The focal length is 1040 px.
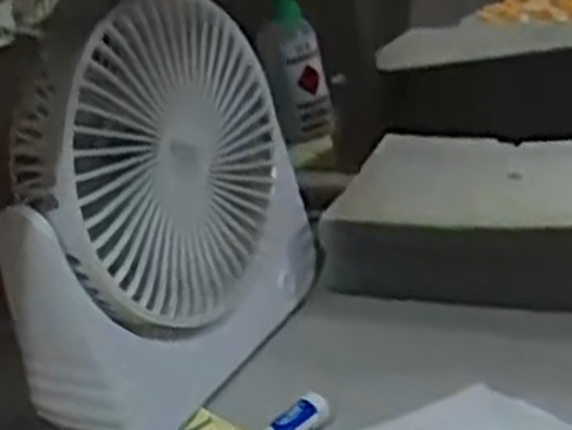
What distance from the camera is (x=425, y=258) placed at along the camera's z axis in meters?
0.587

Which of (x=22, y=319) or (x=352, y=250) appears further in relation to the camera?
(x=352, y=250)

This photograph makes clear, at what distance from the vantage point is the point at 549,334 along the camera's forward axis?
0.561m

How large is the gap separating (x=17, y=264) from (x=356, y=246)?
205 millimetres

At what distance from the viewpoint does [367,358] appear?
1.935ft

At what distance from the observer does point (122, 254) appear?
0.486 meters

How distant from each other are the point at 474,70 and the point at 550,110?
0.091m

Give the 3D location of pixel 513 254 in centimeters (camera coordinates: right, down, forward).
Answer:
(12.2, 2.1, 55.7)

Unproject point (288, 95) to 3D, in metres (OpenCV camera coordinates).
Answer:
(0.003, -0.104, 0.914)

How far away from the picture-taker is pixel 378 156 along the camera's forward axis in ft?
2.257

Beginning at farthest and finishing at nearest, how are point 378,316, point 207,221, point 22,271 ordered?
point 378,316 → point 207,221 → point 22,271

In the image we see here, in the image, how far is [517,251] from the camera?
21.87 inches

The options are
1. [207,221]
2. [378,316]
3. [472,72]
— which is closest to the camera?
[207,221]

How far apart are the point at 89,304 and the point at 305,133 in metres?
0.468

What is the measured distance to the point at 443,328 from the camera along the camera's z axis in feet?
1.943

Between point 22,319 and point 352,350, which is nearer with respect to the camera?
point 22,319

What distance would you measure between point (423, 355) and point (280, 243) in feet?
0.337

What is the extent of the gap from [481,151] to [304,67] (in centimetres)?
28.1

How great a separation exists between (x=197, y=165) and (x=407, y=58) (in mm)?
483

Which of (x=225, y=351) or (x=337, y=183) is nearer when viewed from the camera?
(x=225, y=351)

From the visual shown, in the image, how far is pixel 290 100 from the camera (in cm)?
91.5

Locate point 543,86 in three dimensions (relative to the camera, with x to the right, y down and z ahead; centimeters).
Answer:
(19.7, -9.8, 79.3)

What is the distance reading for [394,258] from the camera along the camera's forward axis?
597mm
